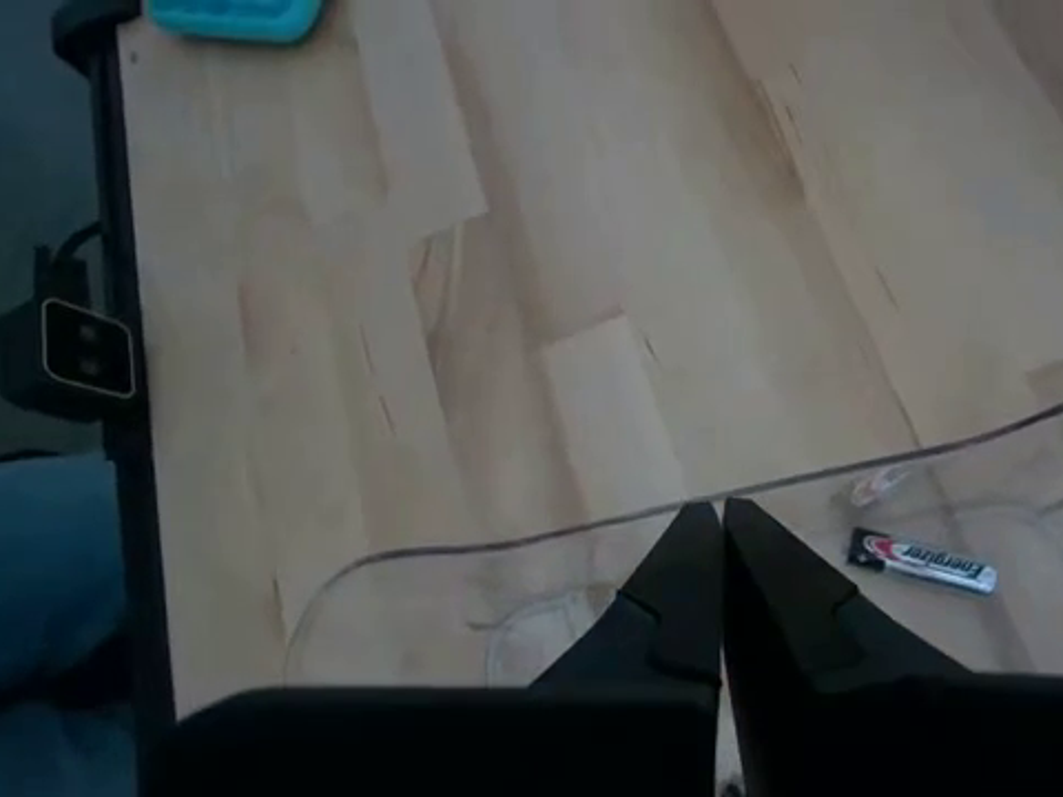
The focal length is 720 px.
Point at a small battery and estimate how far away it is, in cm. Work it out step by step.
Location: (880, 552)
Edges: (852, 545), (994, 577)
Span in pixels = sqrt((994 - 852)^2 + (577 - 545)^2) = 146 px
True span ≈ 4.8 cm
Distance = focal length * true span / span in pixels = 720 * 4.8 / 146 = 23.7 cm
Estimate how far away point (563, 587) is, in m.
0.286
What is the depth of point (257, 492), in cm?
32.7
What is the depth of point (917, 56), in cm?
32.3
